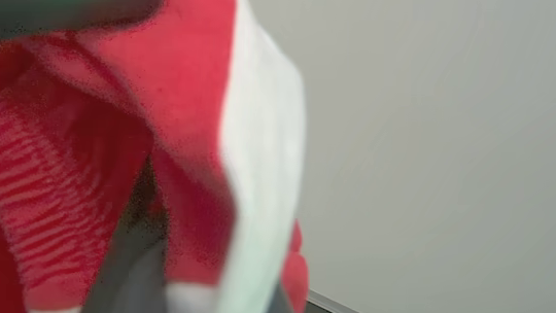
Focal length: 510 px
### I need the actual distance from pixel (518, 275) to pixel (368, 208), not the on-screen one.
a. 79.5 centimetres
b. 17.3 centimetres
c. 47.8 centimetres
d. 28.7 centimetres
b

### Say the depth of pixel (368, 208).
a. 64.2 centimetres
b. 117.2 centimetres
a

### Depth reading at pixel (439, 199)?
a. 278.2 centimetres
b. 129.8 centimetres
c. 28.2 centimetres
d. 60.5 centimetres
d

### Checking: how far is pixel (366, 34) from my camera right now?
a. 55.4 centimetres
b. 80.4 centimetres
a

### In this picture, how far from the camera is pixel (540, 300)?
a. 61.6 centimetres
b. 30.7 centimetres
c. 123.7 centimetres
a

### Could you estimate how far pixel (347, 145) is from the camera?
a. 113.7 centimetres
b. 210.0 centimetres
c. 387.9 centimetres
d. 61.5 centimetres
d

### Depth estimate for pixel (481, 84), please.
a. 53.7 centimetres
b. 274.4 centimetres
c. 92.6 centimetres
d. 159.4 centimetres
a

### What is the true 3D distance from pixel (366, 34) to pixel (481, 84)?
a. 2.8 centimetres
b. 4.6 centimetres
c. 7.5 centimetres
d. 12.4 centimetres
d

